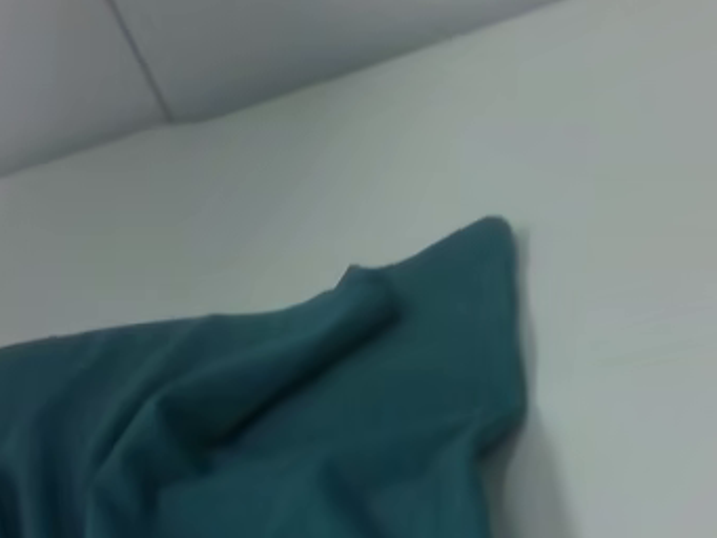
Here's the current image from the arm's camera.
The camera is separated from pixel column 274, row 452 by 529 mm.
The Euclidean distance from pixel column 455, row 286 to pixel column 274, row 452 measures 121 mm.
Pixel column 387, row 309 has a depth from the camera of 581 mm.
